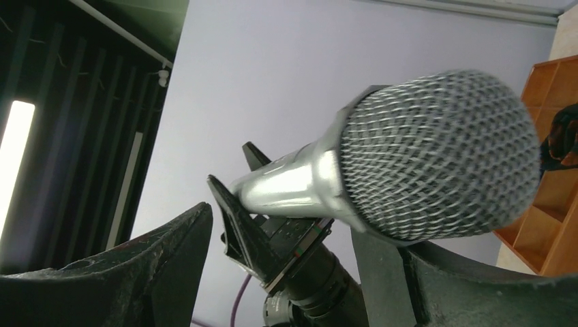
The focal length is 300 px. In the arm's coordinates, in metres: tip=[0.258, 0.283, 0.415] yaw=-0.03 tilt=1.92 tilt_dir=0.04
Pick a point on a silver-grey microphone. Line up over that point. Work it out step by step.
Silver-grey microphone: at (418, 169)
Where the gripper would land: (281, 206)
Gap right in the picture ≈ -0.023 m, ignoring height (the point only appears right of the landing spot because of the viewpoint)
Gap up in the picture ≈ -0.081 m, ignoring height (the point only appears above the landing spot because of the viewpoint)
Picture right, in the arm's axes = (cos(yaw), sin(yaw)) = (cos(-0.03), sin(-0.03)) = (1.000, -0.030)
Picture up, in the arm's axes = (-sin(yaw), cos(yaw)) = (0.030, 1.000)
Move = gap right × picture right + gap up × picture up = -0.023 × (1.000, -0.030) + (-0.081) × (0.030, 1.000) = (-0.025, -0.080) m
Goal = tip + move = (0.258, 0.283) + (-0.025, -0.080) = (0.233, 0.203) m
Distance to move = √((-0.025)² + (-0.080)²) = 0.084 m
Lined up already (within 0.02 m)? 0.084 ≥ 0.02, so no
